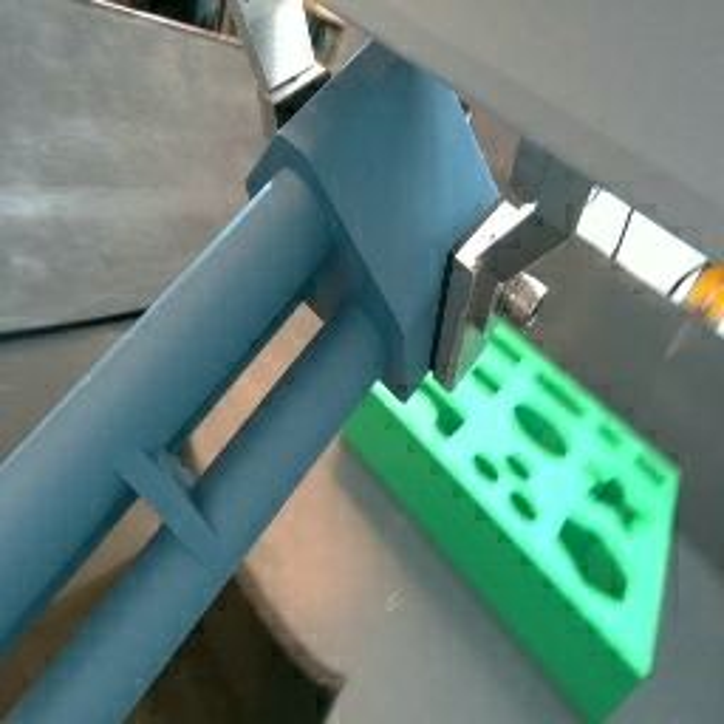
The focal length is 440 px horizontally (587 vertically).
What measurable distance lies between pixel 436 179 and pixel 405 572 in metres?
0.233

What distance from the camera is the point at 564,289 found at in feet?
1.657

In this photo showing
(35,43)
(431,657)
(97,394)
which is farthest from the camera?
(35,43)

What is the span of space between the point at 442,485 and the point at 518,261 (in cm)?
21.6

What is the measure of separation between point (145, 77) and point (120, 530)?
0.312 m

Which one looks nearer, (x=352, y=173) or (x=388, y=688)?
(x=352, y=173)

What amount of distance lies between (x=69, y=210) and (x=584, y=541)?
43.7cm

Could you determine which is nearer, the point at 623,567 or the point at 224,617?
the point at 224,617

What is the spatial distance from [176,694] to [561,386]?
40.3 centimetres

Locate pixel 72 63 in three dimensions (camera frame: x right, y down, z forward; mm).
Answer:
(-231, -184, 359)

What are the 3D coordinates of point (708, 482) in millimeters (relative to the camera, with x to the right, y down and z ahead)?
(349, 89, 430)

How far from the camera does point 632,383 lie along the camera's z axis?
1.530 ft

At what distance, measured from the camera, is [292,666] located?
175mm

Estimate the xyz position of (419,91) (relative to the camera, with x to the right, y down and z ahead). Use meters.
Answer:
(0.018, -0.055, 0.120)

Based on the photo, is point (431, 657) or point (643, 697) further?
point (643, 697)

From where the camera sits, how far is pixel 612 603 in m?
0.278

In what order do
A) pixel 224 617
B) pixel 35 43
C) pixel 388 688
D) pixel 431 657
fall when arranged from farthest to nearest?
pixel 35 43
pixel 431 657
pixel 388 688
pixel 224 617

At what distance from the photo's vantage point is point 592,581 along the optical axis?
1.060 feet

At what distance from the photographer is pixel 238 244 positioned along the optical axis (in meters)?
0.108

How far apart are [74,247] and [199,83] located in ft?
0.608

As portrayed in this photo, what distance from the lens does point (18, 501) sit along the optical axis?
0.283 ft

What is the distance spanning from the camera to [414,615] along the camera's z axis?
28.4 centimetres

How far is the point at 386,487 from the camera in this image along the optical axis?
349 mm
